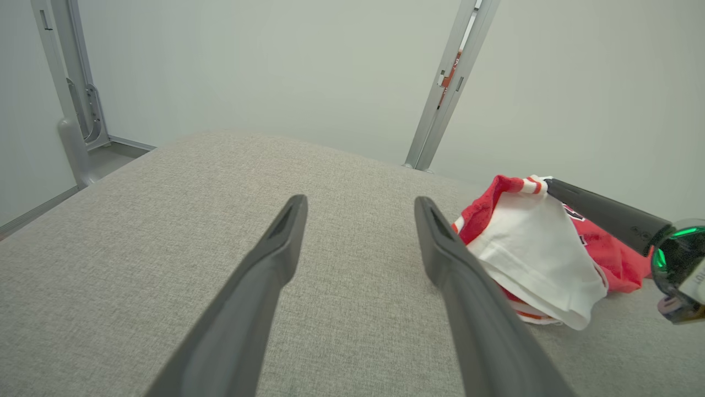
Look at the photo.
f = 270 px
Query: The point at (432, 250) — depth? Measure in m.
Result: 0.083 m.
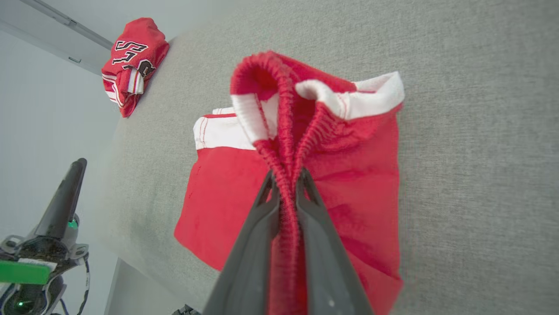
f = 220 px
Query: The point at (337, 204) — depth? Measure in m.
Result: 0.139 m.
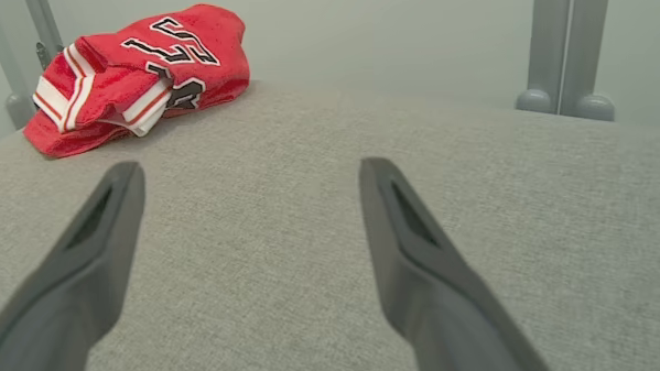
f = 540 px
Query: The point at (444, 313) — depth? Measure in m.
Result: 0.081 m.
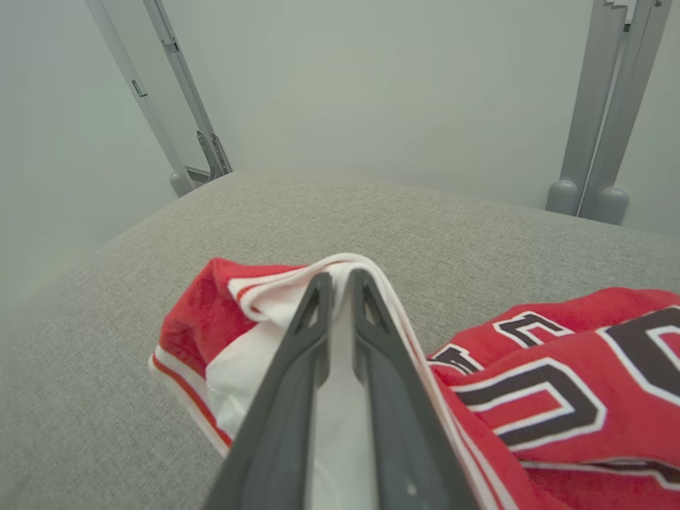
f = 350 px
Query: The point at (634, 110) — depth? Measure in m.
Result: 0.433 m.
